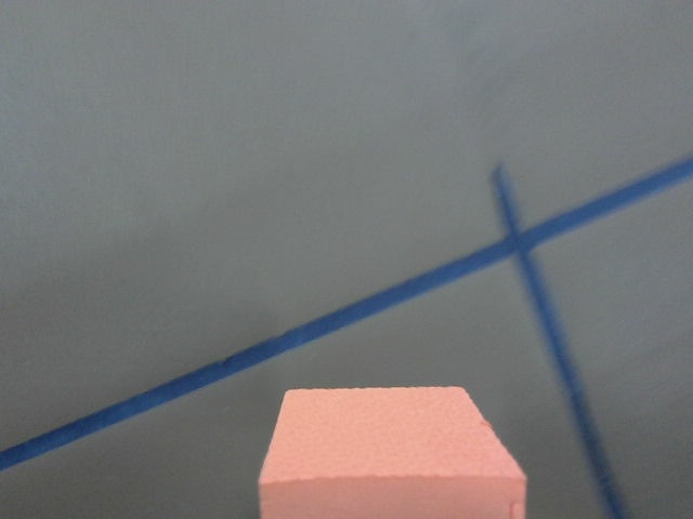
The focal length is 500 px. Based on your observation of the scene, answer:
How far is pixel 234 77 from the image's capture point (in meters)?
0.26

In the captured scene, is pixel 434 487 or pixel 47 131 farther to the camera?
pixel 47 131

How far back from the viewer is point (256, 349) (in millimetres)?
267

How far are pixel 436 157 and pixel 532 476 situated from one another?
17.7 centimetres

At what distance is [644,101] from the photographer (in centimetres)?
26.1

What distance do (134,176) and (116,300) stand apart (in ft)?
0.22

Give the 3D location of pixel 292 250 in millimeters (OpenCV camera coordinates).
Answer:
(-29, -6, 265)

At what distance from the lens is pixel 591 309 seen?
265 mm

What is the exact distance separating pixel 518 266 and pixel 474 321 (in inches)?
1.45

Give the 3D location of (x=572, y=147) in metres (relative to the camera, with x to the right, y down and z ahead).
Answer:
(0.118, -0.060, 0.263)

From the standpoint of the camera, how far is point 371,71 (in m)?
0.26

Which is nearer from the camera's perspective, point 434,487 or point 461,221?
point 434,487

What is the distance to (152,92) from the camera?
0.864 feet

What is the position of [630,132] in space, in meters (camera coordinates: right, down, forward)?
(0.148, -0.068, 0.262)

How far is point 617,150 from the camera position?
0.862ft

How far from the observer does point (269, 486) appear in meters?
0.09

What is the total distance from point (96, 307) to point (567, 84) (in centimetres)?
27.4

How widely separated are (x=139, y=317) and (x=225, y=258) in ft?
0.18

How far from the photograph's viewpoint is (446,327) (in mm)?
266

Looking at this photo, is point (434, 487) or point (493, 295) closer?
point (434, 487)

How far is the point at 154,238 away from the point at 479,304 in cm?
17.5
